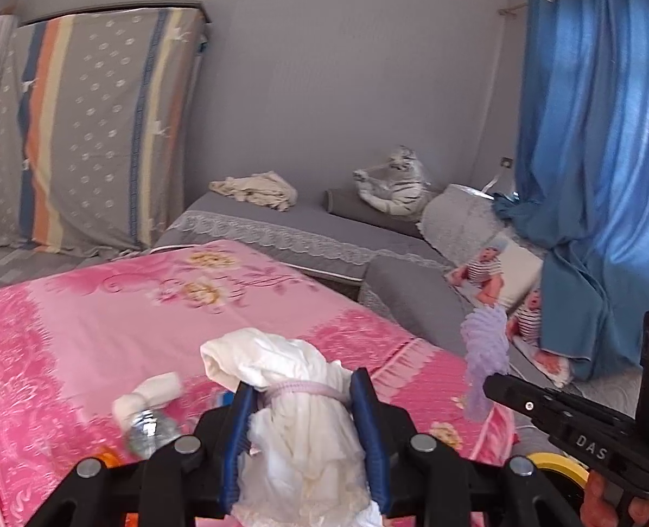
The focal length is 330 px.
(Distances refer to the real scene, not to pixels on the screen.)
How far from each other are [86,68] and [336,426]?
7.661 feet

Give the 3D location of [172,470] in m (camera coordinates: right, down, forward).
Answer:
(-0.034, 0.046, 0.059)

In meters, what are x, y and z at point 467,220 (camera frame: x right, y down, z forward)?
(0.894, -0.281, 1.952)

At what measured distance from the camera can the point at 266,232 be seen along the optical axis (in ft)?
5.023

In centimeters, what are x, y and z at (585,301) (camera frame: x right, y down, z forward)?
(93.2, 10.4, 91.6)

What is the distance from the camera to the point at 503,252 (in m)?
1.390

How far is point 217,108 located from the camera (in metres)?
2.112

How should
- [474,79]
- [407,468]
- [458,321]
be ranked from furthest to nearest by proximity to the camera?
[474,79] > [458,321] > [407,468]

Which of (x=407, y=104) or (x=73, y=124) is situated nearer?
(x=73, y=124)

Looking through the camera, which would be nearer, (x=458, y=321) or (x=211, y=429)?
(x=211, y=429)

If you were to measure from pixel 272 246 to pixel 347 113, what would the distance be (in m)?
1.322

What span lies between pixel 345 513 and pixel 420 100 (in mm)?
2713

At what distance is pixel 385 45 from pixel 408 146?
0.835 meters

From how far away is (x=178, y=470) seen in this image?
59mm

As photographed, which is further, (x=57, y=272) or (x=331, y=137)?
(x=331, y=137)

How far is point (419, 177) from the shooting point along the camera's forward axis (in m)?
2.313

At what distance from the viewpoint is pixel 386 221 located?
2284 millimetres

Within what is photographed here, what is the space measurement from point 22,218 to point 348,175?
7.931 ft

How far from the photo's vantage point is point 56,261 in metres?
1.560

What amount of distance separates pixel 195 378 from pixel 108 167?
1876mm

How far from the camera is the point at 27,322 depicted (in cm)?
33.4

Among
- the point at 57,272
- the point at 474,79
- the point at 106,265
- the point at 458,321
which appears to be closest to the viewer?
the point at 106,265

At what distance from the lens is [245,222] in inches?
60.35
